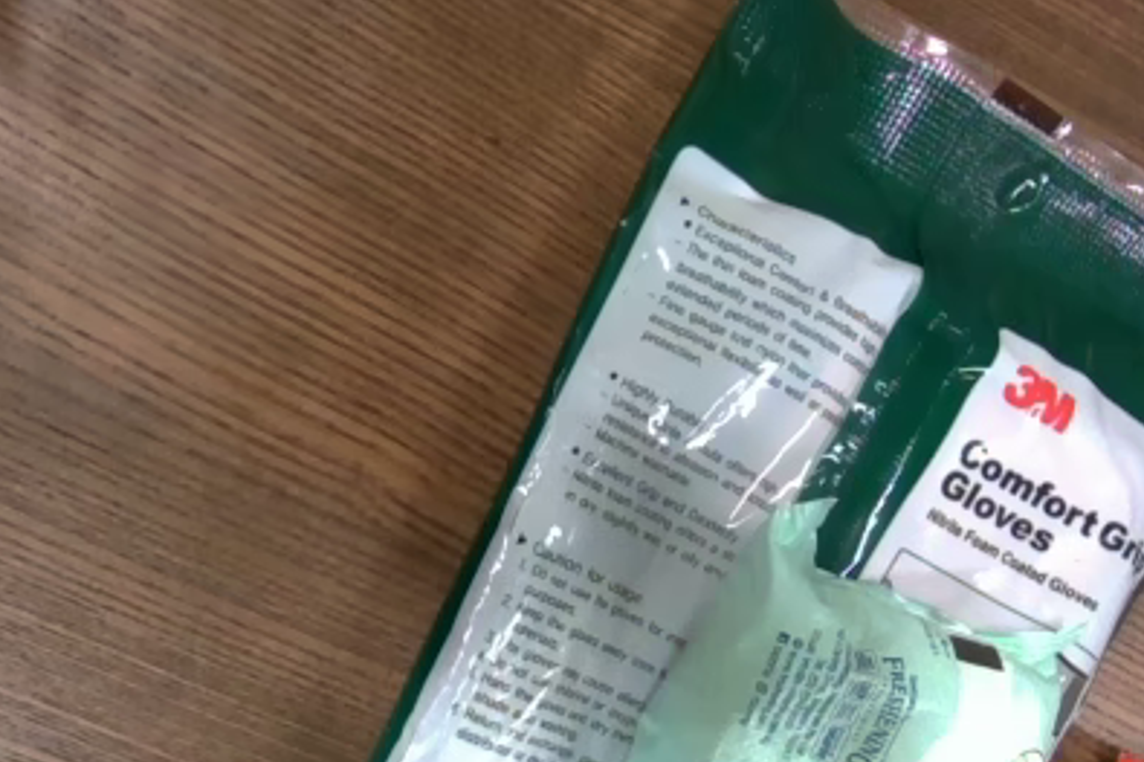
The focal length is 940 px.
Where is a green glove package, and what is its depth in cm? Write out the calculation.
Location: (925, 325)
Endpoints: (503, 492), (1046, 751)
Size in the image = √((1046 − 503)² + (751 − 492)²) = 602 px
Actual size ≈ 10.8 cm
Depth = focal length × actual size / size in the image = 940 × 10.8 / 602 = 16.9 cm
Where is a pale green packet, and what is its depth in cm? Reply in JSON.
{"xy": [841, 719], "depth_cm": 15.1}
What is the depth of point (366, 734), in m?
0.182
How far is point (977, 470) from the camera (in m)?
0.180
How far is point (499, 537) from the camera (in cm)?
18.0
